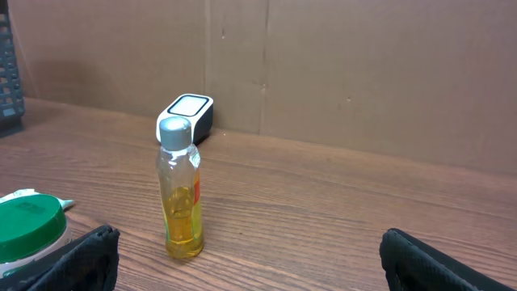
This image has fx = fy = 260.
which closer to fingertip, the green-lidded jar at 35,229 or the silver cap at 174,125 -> The silver cap
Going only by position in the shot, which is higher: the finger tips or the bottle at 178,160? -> The bottle at 178,160
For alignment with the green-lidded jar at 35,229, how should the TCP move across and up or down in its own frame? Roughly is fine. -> Left: 19 cm; down: 9 cm
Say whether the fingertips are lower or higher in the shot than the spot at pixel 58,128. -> Lower
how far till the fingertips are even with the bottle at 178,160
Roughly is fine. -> Approx. 16 cm
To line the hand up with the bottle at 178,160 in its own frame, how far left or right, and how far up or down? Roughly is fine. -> Left: 8 cm; down: 5 cm
